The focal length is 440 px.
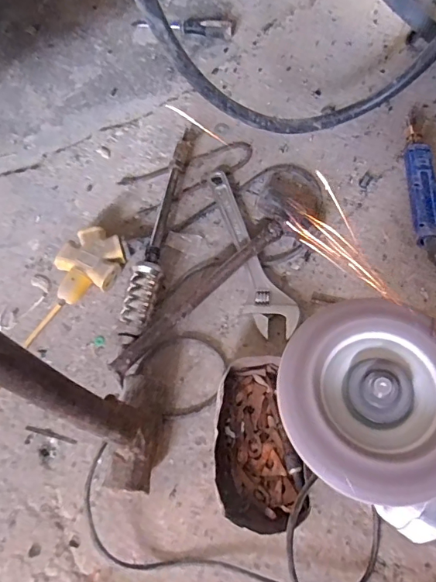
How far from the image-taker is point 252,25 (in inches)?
33.62

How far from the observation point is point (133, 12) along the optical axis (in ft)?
2.841

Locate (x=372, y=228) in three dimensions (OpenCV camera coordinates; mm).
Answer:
(243, -99, 666)

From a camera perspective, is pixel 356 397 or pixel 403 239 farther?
pixel 403 239

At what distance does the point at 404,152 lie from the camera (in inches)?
27.43

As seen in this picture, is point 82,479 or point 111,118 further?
point 111,118

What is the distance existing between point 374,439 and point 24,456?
0.536m

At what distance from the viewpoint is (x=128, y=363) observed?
1.858 feet

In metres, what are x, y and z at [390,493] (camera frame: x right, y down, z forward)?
(0.070, 0.082, 0.178)

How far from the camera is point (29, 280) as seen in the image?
27.19 inches

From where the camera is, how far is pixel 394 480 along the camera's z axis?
179mm

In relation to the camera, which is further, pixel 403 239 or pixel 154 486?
pixel 403 239

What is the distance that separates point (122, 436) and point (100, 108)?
23.17 inches

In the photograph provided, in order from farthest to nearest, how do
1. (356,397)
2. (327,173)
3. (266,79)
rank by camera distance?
1. (266,79)
2. (327,173)
3. (356,397)

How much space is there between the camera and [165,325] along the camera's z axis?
23.20 inches

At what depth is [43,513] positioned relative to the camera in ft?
1.881

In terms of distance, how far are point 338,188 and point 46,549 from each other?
63.5cm

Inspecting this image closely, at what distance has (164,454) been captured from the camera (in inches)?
22.75

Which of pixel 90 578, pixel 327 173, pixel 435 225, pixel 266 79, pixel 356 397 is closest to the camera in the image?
pixel 356 397

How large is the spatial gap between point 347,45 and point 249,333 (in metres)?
0.608

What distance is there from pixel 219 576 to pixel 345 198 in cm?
54.5

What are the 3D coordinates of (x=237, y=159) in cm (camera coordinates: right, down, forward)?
(3.4, -22.6, 73.8)

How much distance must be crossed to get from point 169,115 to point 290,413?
27.78 inches
